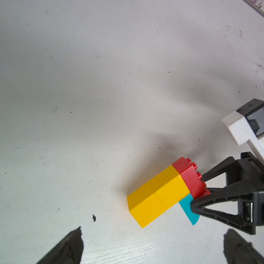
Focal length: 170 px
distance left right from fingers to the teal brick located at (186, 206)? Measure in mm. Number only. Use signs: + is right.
46
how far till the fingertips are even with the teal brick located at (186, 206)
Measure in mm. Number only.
111
